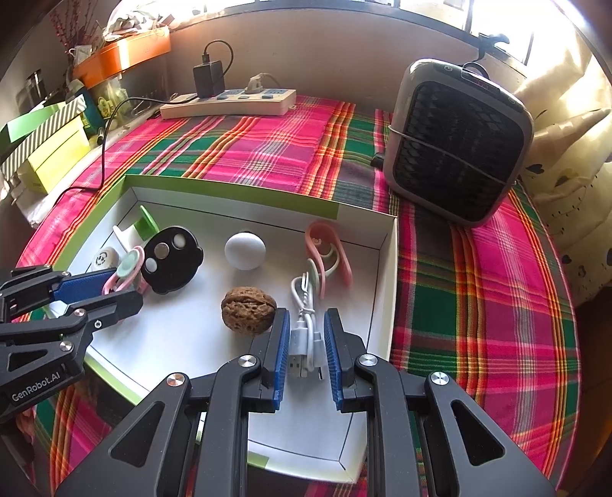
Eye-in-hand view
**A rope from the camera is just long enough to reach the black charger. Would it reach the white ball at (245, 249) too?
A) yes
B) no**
A

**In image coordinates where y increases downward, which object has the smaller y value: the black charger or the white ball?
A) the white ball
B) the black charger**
B

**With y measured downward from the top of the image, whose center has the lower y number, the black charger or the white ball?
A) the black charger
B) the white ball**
A

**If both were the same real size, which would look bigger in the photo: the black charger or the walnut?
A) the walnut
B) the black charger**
A

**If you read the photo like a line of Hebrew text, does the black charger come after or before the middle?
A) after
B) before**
A

